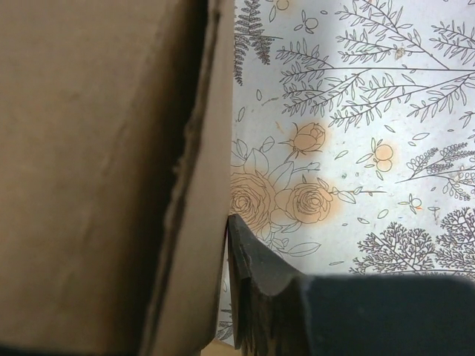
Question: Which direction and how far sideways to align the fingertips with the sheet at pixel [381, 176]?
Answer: right by 9.8 cm

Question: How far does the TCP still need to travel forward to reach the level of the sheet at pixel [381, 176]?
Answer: about 4.4 cm

